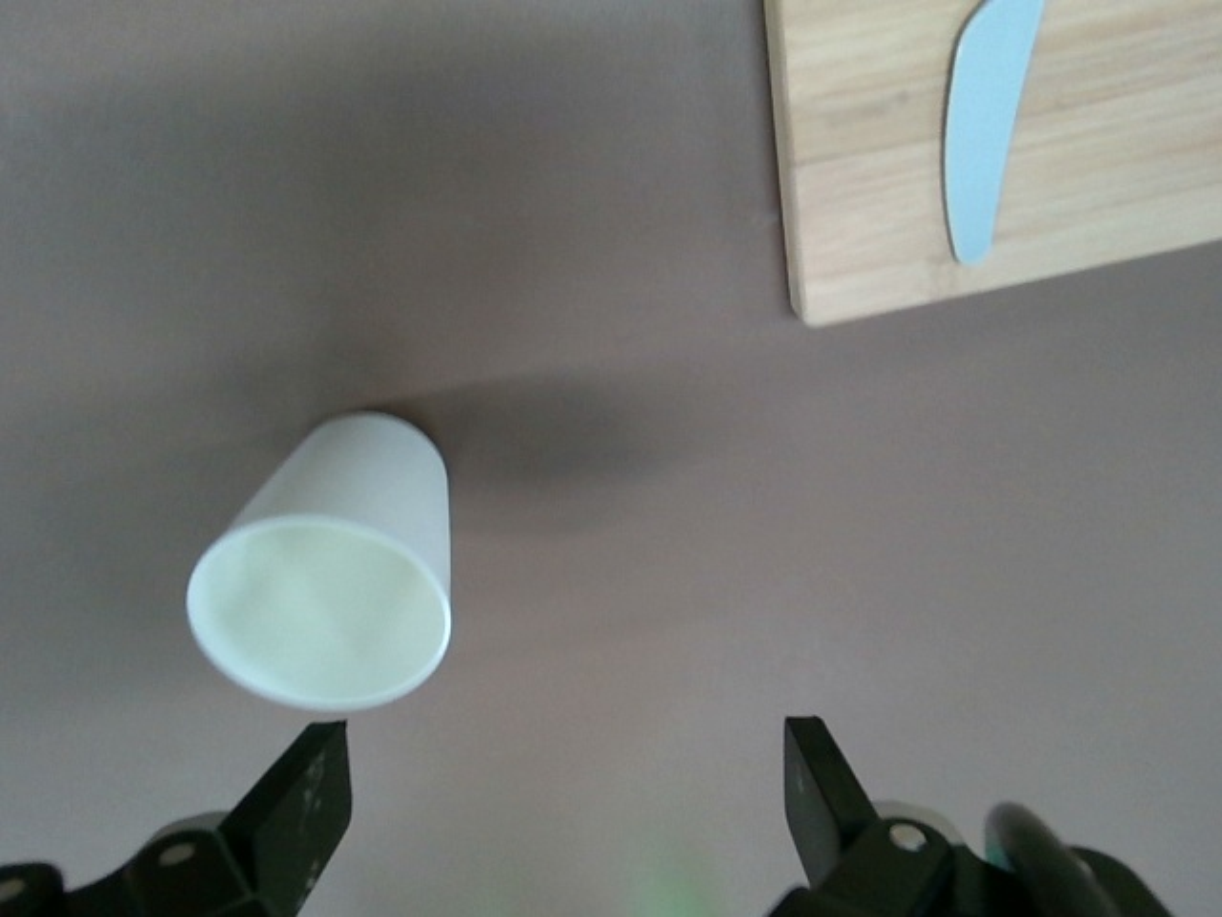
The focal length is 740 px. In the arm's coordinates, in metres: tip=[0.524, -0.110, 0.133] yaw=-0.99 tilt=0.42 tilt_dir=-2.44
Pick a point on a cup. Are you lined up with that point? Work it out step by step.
Cup: pixel (319, 597)
Spot straight below the gripper: (562, 433)
Offset right in the picture ≈ -0.089 m
Offset up in the picture ≈ -0.041 m
Picture right, in the arm's axes = (cos(yaw), sin(yaw)) = (cos(-0.99), sin(-0.99)) = (0.549, -0.836)
Picture up, in the arm's axes = (-sin(yaw), cos(yaw)) = (0.836, 0.549)
Move = offset right × picture right + offset up × picture up = -0.089 × (0.549, -0.836) + (-0.041) × (0.836, 0.549) = (-0.083, 0.052) m
New position = tip + move = (0.524, -0.110) + (-0.083, 0.052) = (0.441, -0.058) m
Distance to move = √((-0.083)² + 0.052²) = 0.098 m
Lined up (within 0.02 m)? 0.098 ≥ 0.02, so no
